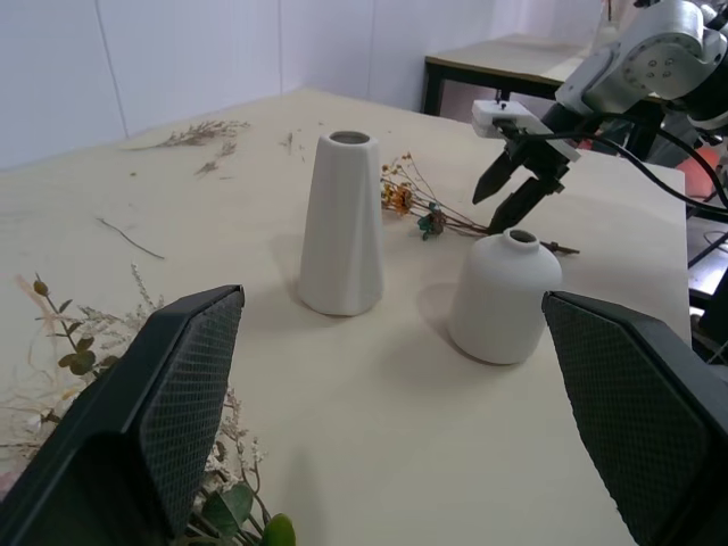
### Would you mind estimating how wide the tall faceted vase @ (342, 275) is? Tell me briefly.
The breadth of the tall faceted vase @ (342, 275) is about 5.9 centimeters.

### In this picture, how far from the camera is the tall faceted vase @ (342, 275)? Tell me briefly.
Measured from the camera, the tall faceted vase @ (342, 275) is 35.7 centimeters away.

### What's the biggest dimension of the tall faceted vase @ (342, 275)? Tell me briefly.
Physically, the tall faceted vase @ (342, 275) is about 14.3 centimeters in length.

